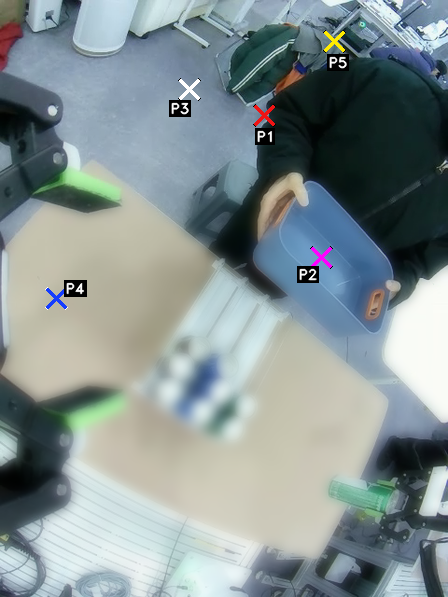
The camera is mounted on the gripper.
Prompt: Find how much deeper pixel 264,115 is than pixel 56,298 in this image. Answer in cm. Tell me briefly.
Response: It's 165.5 cm farther away.

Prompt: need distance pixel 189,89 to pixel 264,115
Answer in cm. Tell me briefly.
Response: Somewhere around 62.9 cm.

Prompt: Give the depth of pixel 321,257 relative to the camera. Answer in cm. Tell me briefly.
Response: 68.9 cm or so.

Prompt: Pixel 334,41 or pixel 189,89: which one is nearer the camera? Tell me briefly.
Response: Pixel 334,41 is closer.

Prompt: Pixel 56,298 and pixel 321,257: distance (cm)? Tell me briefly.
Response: Estimated: 58.3 cm.

